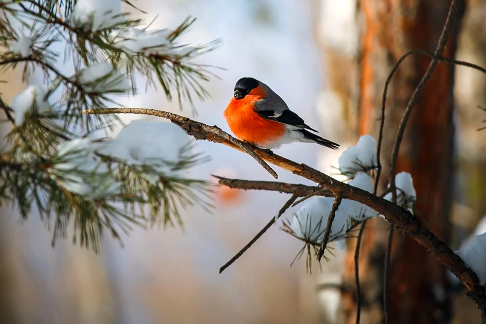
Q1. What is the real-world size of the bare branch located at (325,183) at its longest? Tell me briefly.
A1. A ruler laid along the bare branch located at (325,183) would read about 18.1 in.

